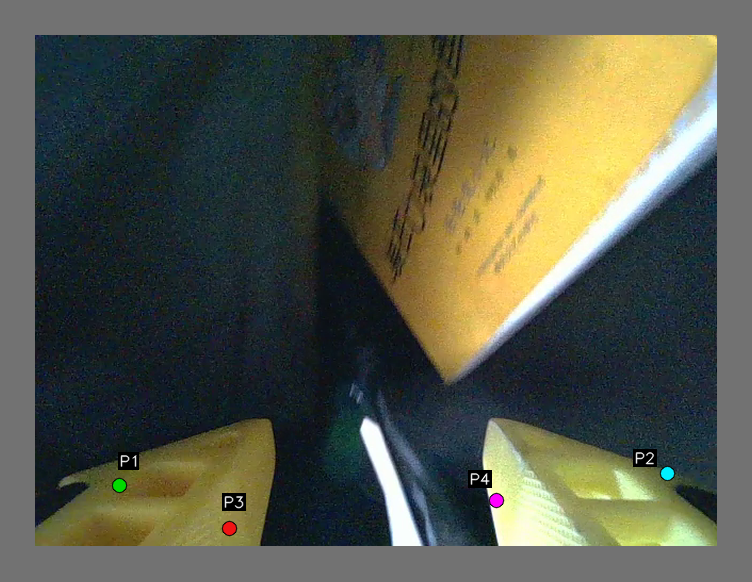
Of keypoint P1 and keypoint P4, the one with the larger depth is keypoint P4.
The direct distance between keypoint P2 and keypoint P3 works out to 7.2cm.
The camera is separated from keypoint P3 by 6.8cm.
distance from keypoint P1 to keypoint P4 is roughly 7.0cm
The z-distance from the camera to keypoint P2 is 6.7cm.
